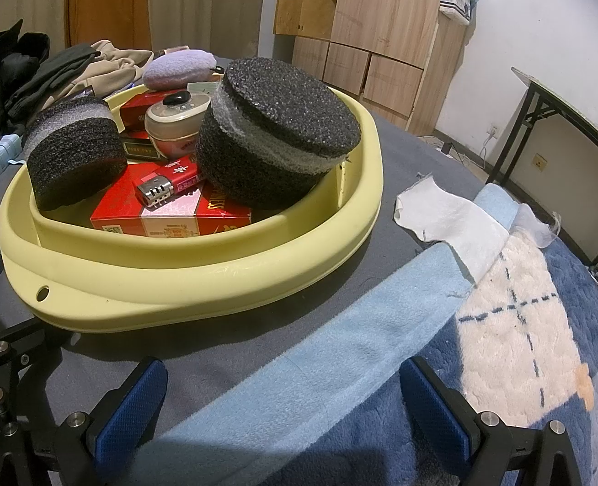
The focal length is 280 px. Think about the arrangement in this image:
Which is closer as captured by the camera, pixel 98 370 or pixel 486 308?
pixel 98 370

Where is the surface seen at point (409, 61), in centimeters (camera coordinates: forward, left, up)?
(128.0, -63.5, 104.4)

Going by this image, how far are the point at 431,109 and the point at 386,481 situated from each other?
1.946 metres

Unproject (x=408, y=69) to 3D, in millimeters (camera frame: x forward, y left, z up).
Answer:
(1314, -633, 1004)

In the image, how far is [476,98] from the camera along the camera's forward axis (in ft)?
4.660

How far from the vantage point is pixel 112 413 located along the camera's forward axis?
57mm

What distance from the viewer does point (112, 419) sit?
5.4 centimetres

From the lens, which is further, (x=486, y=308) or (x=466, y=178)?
(x=466, y=178)

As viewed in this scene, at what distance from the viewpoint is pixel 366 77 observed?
1.530 metres

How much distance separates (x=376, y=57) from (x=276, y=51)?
2.416 ft

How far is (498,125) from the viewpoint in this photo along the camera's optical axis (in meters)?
1.391

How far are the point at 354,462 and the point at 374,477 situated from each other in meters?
0.011

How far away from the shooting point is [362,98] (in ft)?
5.351

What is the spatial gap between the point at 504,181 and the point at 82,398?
6.972 feet

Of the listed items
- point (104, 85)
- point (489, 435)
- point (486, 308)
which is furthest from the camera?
point (104, 85)

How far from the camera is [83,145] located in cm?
12.5

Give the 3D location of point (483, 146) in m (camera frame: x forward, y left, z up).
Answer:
(1.537, -1.229, 0.686)

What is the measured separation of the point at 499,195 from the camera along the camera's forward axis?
0.217 meters

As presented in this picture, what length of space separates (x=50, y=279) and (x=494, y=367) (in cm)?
21.6

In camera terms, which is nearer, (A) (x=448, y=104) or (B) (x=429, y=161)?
(B) (x=429, y=161)

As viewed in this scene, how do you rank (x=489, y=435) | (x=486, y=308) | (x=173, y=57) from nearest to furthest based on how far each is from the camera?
(x=489, y=435) → (x=486, y=308) → (x=173, y=57)

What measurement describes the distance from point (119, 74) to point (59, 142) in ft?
1.109

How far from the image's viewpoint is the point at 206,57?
8.53 inches
